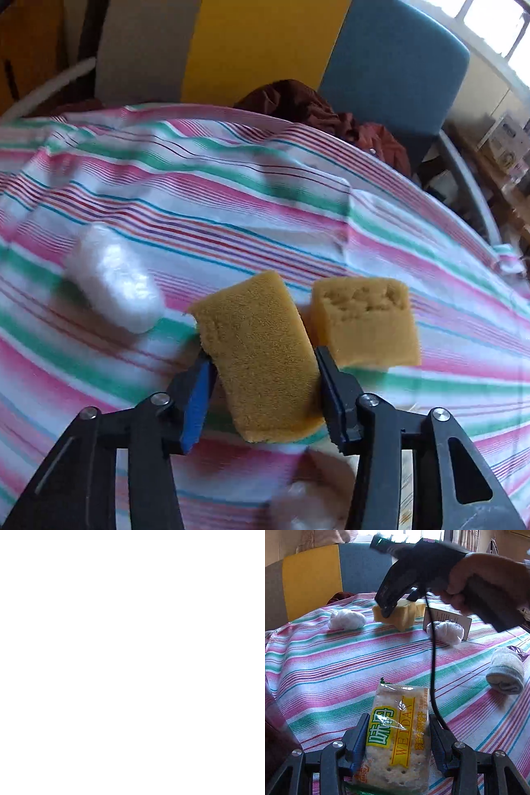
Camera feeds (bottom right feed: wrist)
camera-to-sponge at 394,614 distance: 26.5 cm
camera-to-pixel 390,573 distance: 14.8 cm
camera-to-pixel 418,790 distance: 5.9 cm
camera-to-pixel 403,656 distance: 20.3 cm
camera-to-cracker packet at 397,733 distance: 8.8 cm
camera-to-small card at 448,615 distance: 25.7 cm
